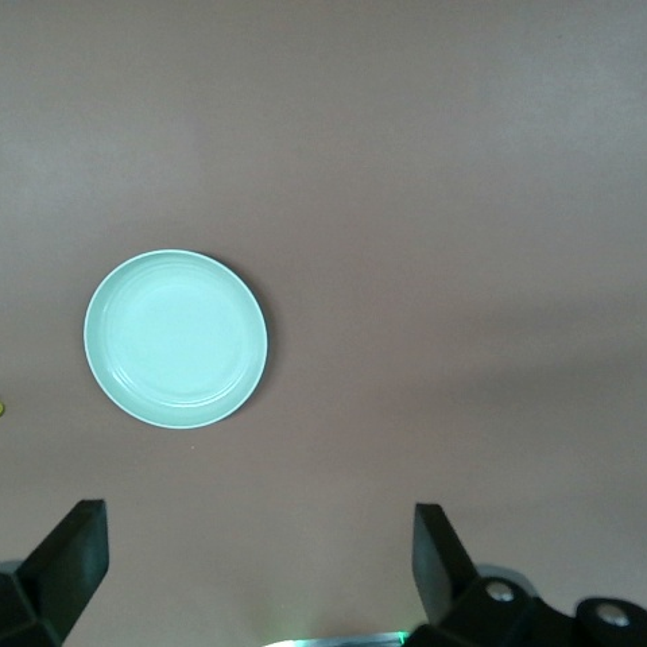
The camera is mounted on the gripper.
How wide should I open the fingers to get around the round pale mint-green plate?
19.7 centimeters.
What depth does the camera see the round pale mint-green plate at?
57.8 centimeters.
